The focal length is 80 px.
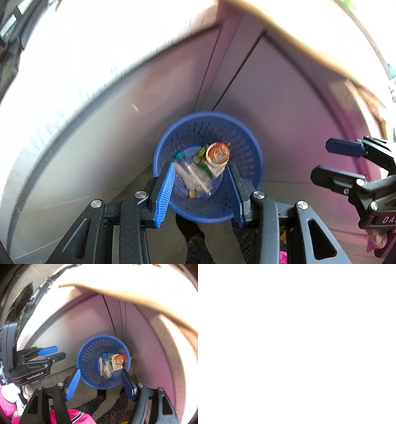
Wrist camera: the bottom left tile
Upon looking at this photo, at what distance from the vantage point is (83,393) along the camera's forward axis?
854mm

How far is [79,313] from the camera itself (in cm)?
23.7

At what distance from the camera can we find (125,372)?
0.099 m

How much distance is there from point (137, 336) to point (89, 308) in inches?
7.51

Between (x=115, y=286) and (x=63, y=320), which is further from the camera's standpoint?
(x=63, y=320)

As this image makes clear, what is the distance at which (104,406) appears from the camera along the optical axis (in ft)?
2.428

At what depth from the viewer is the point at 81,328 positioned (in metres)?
0.315

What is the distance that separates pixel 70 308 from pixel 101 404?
3.251 ft

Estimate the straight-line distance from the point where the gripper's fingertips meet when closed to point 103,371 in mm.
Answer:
429

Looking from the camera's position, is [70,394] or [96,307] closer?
[70,394]

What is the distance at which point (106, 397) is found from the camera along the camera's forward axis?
2.506ft

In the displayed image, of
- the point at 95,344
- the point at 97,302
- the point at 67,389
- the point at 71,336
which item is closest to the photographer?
the point at 67,389

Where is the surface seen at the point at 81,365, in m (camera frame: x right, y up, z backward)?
(-0.091, -0.082, -0.379)

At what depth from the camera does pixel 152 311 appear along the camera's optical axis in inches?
2.58

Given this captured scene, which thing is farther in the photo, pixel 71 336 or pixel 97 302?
pixel 71 336

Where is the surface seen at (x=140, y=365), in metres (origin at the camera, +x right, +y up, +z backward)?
(0.209, -0.081, -0.342)

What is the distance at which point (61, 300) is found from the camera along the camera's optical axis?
145 millimetres

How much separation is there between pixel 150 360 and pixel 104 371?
388 millimetres

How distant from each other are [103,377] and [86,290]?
0.512m

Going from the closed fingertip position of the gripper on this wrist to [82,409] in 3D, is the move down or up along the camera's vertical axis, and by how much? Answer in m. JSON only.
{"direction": "down", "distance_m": 0.345}

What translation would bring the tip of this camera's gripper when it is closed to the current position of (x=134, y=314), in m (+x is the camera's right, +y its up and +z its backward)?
(0.092, 0.130, -0.044)

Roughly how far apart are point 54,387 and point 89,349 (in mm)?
353

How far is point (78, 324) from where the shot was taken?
287 millimetres

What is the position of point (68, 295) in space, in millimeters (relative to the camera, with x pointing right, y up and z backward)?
(-76, 132, -142)

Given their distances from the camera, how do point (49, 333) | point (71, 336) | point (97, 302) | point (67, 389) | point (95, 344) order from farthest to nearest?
point (95, 344)
point (71, 336)
point (49, 333)
point (97, 302)
point (67, 389)

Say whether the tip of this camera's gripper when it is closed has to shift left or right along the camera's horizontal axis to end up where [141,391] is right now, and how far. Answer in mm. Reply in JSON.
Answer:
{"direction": "right", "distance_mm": 41}

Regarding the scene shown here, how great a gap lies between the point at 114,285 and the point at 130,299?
32 millimetres
